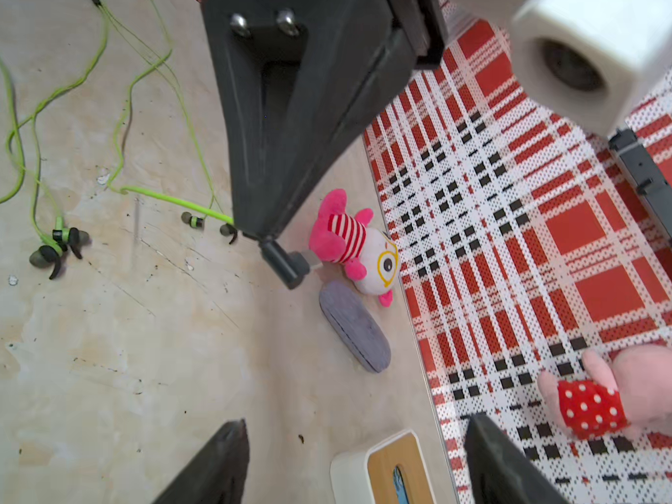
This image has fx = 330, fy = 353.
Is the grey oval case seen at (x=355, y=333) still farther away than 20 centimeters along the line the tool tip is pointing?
yep
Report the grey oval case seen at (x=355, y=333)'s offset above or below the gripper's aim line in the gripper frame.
down: 22.9 centimeters
